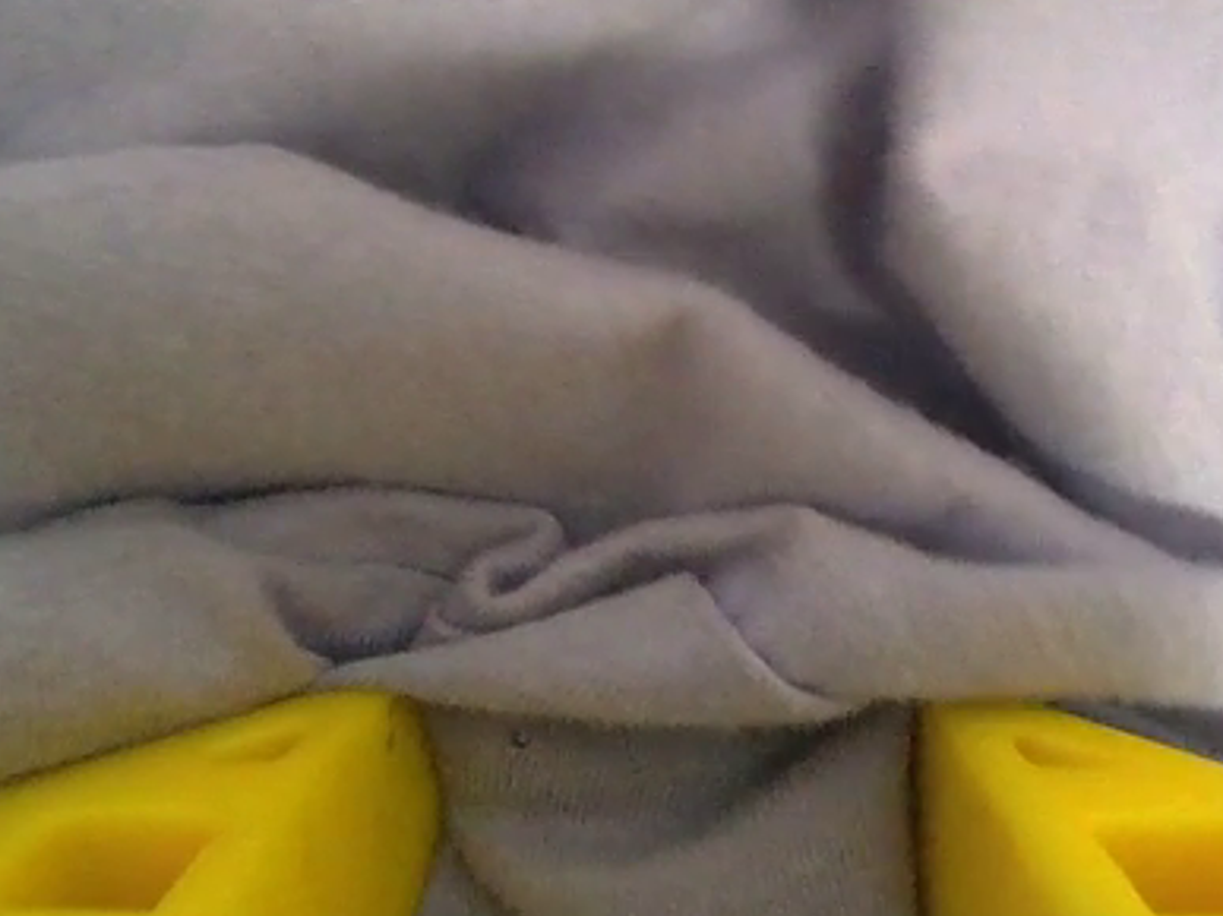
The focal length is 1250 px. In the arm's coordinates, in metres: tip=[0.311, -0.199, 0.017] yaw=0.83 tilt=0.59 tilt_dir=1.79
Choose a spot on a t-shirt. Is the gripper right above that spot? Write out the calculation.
T-shirt: at (602, 314)
Spot straight below the gripper: (653, 745)
Offset right in the image ~ -0.006 m
Offset up in the image ~ 0.033 m
Image right, in the arm's axes = (cos(yaw), sin(yaw)) = (cos(0.83), sin(0.83)) = (0.675, 0.738)
Image up, in the arm's axes = (-sin(yaw), cos(yaw)) = (-0.738, 0.675)
Move = offset right * image right + offset up * image up = -0.006 * (0.675, 0.738) + 0.033 * (-0.738, 0.675) = (-0.028, 0.018) m
Target = tip + move = (0.311, -0.199) + (-0.028, 0.018) = (0.283, -0.181) m
Length of the move = sqrt((-0.028)**2 + 0.018**2) = 0.033 m
Lined up (within 0.02 m)? 0.033 >= 0.02, so no
